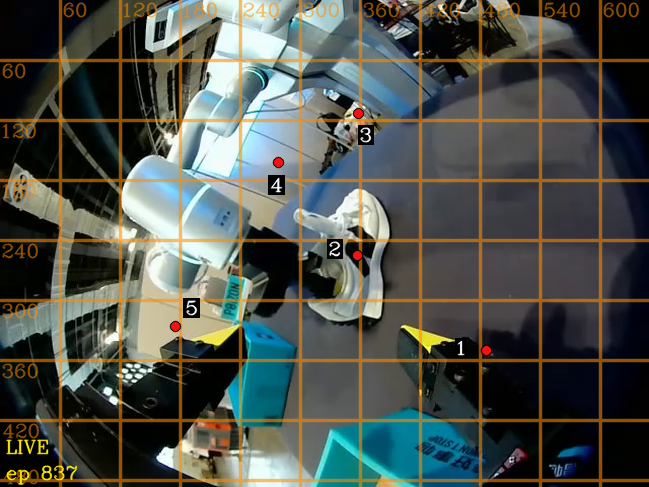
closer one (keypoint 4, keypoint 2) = keypoint 2
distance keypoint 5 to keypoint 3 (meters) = 3.29
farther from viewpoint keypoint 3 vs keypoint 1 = keypoint 3
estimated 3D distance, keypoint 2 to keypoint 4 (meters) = 2.45
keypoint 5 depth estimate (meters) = 2.03
